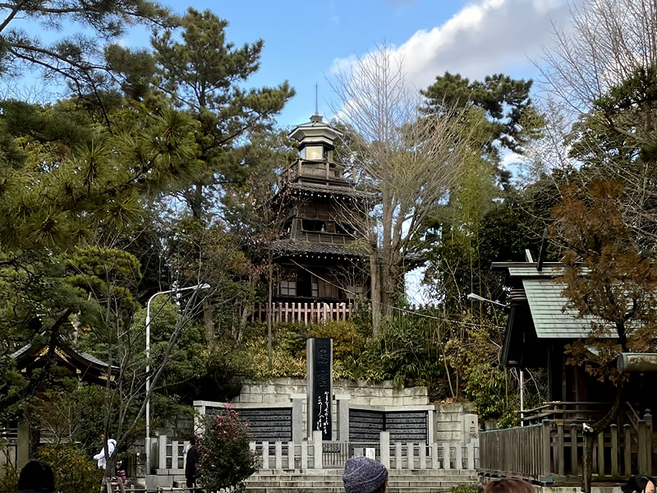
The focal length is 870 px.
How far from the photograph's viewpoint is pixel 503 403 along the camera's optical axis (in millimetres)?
26719

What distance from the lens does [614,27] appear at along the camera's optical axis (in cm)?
1809

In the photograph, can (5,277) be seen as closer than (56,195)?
No

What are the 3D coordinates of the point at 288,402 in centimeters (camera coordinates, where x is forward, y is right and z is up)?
(2561, -118, -459)

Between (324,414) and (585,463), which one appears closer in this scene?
(585,463)

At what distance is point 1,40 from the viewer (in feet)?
30.4

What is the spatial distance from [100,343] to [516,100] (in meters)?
25.1

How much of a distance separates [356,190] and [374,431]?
1167 centimetres

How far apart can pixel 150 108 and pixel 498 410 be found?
19535mm

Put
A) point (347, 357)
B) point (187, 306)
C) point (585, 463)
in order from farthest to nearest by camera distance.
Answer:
point (347, 357) → point (187, 306) → point (585, 463)

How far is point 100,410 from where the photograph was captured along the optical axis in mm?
19969

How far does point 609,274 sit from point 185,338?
16732mm

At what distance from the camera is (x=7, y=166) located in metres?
9.28

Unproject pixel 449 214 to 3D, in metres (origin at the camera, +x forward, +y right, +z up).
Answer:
(31.98, 4.47, 1.20)

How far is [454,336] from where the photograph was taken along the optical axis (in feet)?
96.3

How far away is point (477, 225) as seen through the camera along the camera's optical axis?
30.2m

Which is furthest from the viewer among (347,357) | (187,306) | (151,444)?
(347,357)

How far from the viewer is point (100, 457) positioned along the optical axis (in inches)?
681

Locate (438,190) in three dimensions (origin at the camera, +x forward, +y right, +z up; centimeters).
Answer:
(3023, 385, 196)

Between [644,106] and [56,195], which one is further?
[644,106]

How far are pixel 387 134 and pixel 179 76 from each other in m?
8.97

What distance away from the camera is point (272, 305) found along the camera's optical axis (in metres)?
32.4

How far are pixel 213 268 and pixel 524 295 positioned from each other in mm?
11503
